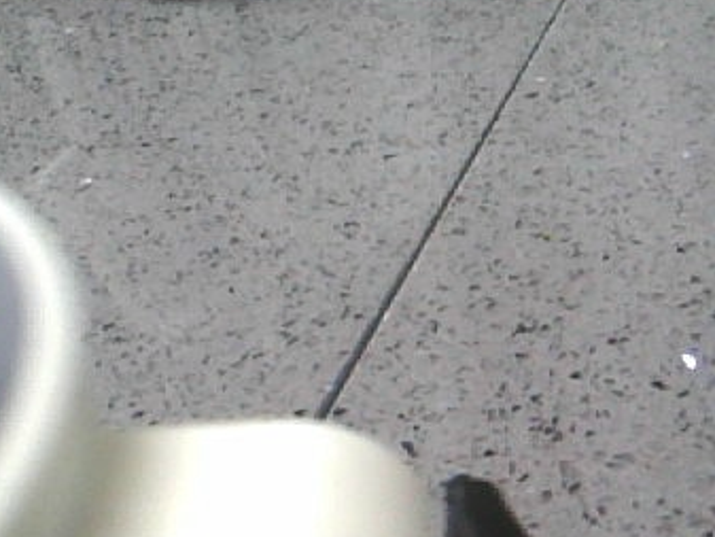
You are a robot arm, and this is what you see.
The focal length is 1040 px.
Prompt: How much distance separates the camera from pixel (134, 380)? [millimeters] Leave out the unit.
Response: 212

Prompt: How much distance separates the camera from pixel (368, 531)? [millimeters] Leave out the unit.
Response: 76

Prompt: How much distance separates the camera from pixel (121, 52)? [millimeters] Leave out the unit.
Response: 328

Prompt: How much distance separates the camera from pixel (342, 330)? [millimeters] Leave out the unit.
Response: 217

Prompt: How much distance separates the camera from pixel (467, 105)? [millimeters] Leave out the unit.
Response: 281

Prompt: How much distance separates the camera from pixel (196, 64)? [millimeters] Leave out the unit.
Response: 316

